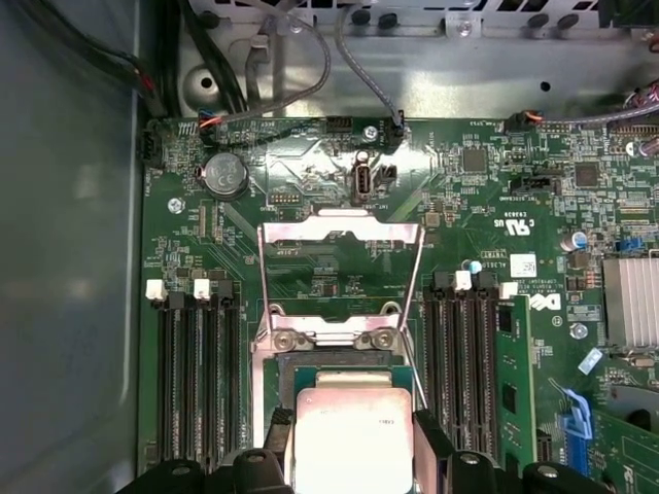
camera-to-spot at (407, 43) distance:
221 mm.
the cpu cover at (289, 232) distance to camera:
148 mm.
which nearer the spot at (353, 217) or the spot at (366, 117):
The spot at (353, 217).
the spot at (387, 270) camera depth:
197 mm.
